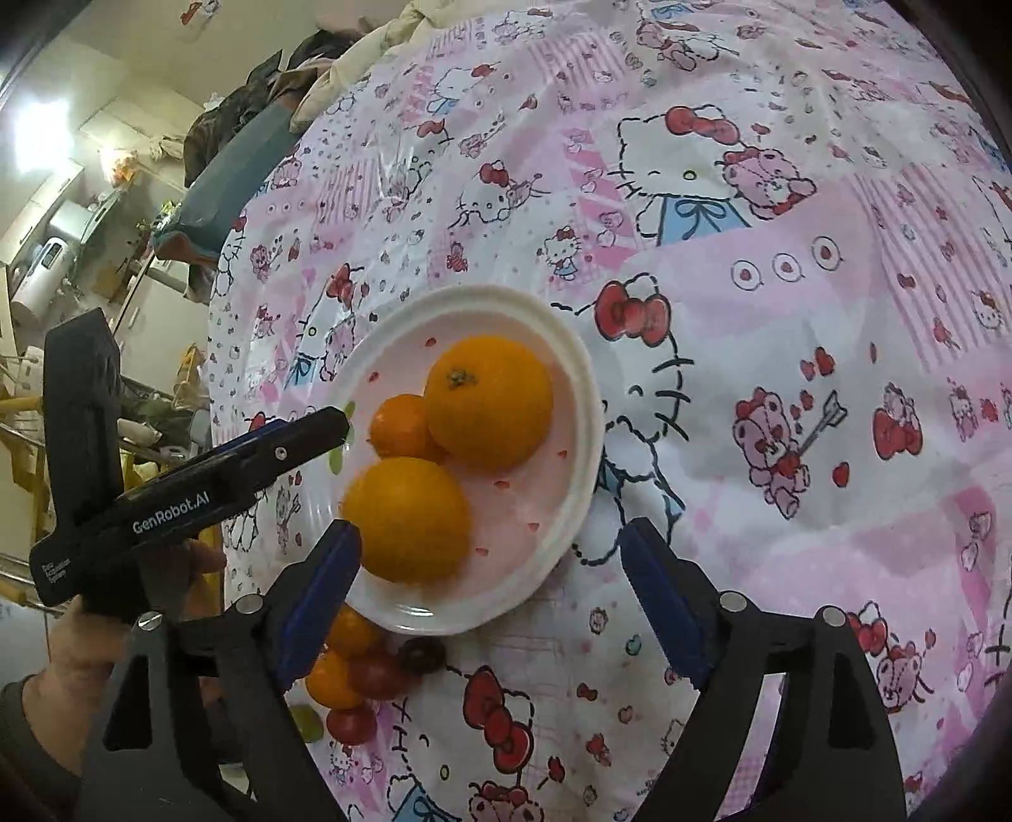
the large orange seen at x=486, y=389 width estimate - 5.8cm.
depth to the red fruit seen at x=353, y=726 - 17.5cm.
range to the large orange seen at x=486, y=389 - 16.5cm.
